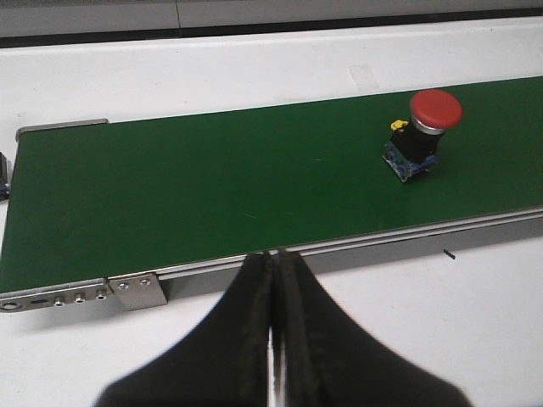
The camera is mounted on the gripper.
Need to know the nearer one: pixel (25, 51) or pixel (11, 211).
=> pixel (11, 211)
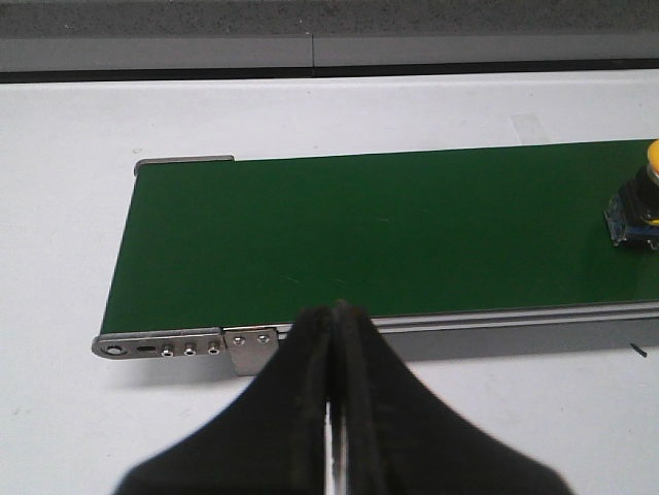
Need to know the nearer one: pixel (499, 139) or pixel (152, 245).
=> pixel (152, 245)
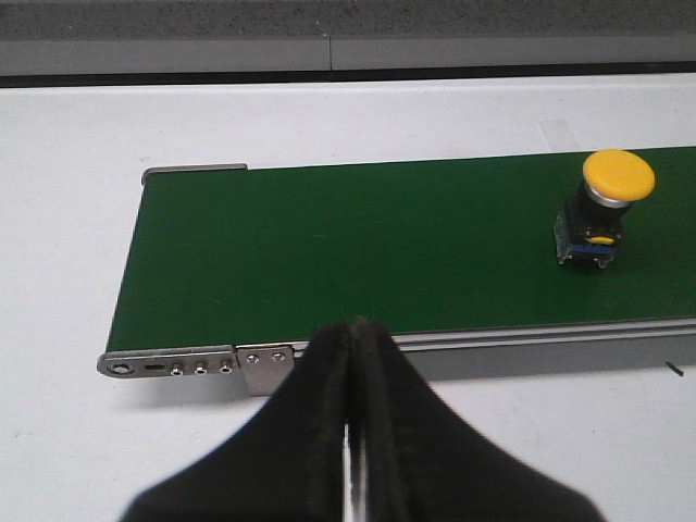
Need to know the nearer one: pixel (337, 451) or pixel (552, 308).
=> pixel (337, 451)
